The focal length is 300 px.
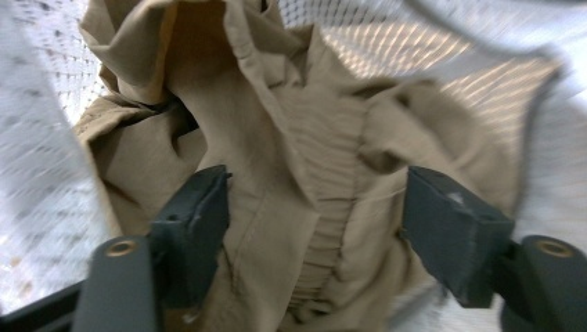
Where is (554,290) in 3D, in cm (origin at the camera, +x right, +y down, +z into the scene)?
(4.6, 2.2, 5.3)

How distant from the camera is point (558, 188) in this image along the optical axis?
0.169 m

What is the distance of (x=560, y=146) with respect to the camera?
18.4 centimetres

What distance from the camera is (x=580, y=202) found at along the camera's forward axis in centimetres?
16.1

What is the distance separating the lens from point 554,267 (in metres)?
0.057

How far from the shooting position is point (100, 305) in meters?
0.049

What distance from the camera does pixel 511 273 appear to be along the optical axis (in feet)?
0.198

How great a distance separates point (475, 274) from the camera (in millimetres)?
65

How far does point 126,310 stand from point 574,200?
0.214 m

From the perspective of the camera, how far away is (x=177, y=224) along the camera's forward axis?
0.066 metres

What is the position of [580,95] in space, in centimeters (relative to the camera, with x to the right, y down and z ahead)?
(19.3, -4.7, 20.0)
